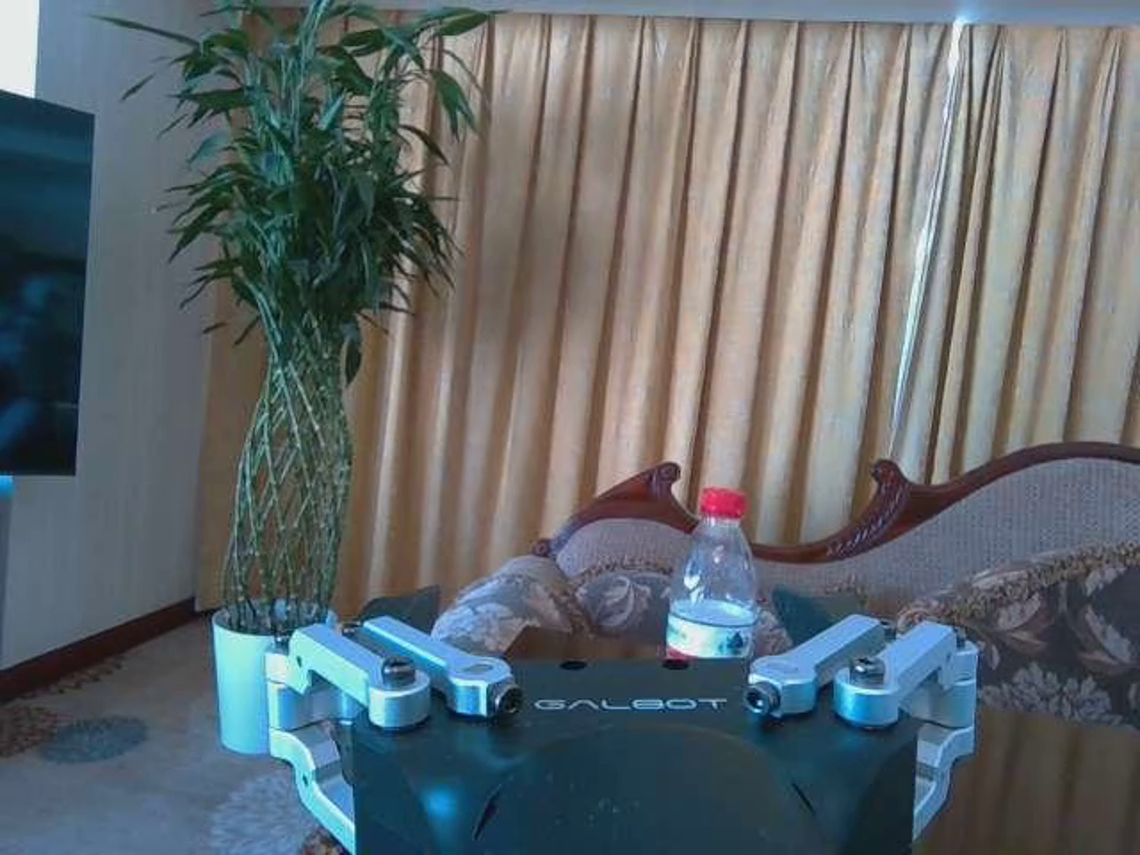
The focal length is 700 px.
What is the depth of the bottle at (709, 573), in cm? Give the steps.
Physical size ≈ 5.4 cm
Edge pixels: (680, 572), (755, 576)
Apparent size = √((755 − 680)² + (576 − 572)²) = 75 px
Depth = focal length × physical size / apparent size = 700 × 5.4 / 75 = 50.4 cm
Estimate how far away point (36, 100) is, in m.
1.730
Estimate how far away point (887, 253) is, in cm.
229.6
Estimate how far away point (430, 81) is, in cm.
228.8
